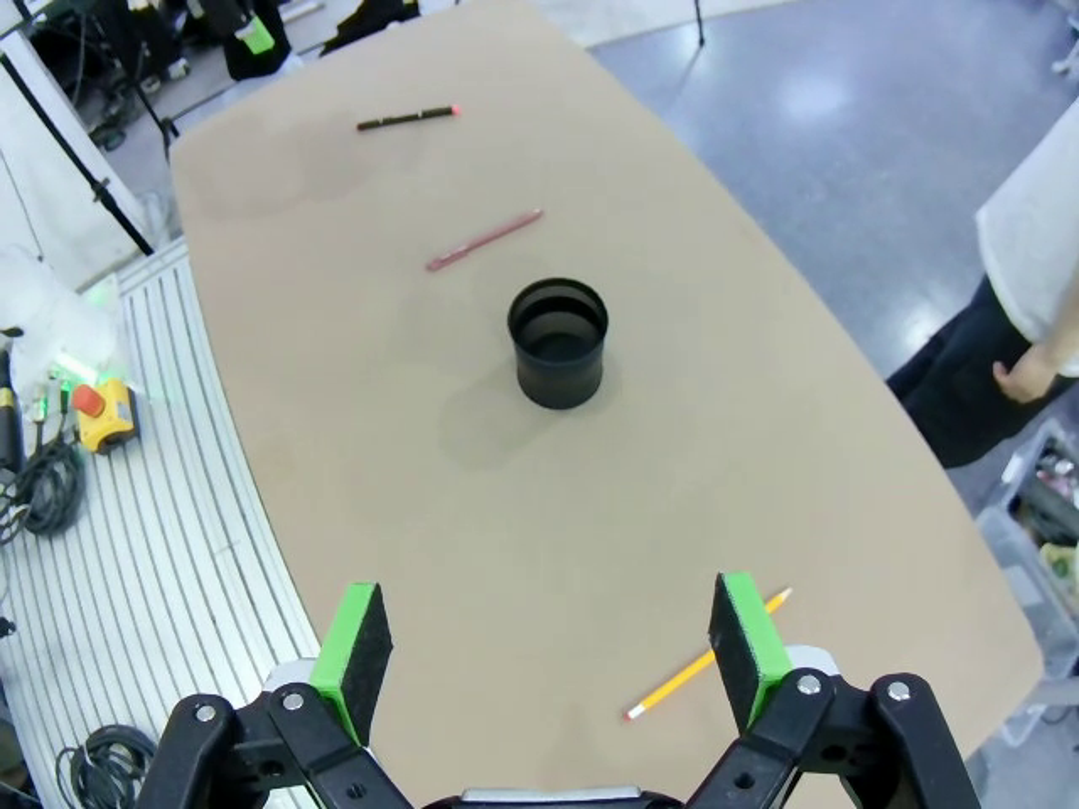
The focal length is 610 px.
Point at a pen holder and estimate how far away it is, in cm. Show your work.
Location: (557, 321)
Edge pixels: (558, 278), (558, 408)
Size in pixels = 408 − 278 = 130 px
Physical size ≈ 12.0 cm
Depth = focal length × physical size ÷ size in pixels = 610 × 12.0 ÷ 130 = 56.3 cm
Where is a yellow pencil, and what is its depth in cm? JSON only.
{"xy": [661, 695], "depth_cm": 47.2}
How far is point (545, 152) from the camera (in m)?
0.691
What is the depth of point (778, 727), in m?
0.085
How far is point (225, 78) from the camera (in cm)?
212.9
